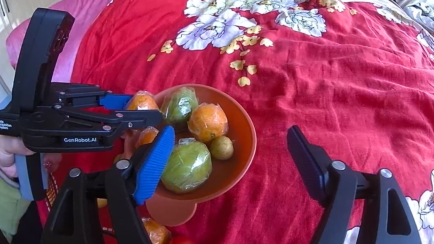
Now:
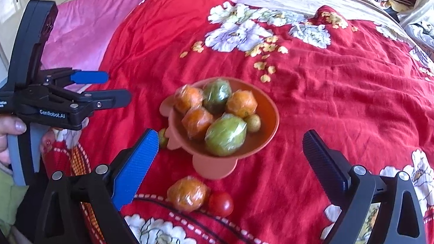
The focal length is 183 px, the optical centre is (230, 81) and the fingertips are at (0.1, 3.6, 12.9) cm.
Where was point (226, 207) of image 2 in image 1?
out of view
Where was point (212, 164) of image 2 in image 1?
[167, 207]
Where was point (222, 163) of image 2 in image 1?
[180, 206]
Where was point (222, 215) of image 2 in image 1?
out of view
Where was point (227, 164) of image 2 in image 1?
[185, 209]
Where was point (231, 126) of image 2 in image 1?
[189, 158]
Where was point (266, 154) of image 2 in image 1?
[239, 191]
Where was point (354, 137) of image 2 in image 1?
[362, 160]
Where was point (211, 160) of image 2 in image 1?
[167, 202]
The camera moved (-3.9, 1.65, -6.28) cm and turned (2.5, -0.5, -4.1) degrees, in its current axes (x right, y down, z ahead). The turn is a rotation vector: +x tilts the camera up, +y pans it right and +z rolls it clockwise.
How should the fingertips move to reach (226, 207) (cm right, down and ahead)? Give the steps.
Match in image 1: out of view, so can't triangulate
Depth by eye: about 14.6 cm
Right of the camera: about -0.3 cm
Down from the camera: about 12.3 cm
From the fingertips = (right, down, depth) - fingertips = (-0.3, 12.3, 14.6) - (0.1, 3.6, 12.9) = (-0.4, 8.7, 1.7) cm
Would the fingertips close on that exact spot? no
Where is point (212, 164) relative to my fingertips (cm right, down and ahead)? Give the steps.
Match in image 1: (167, 207)
Lens distortion: too large to triangulate
Depth by eye: about 17.4 cm
Right of the camera: about -1.8 cm
Down from the camera: about 8.6 cm
From the fingertips = (right, down, depth) - fingertips = (-1.8, 8.6, 17.4) - (0.1, 3.6, 12.9) = (-1.9, 5.0, 4.5) cm
Would the fingertips close on that exact spot? no
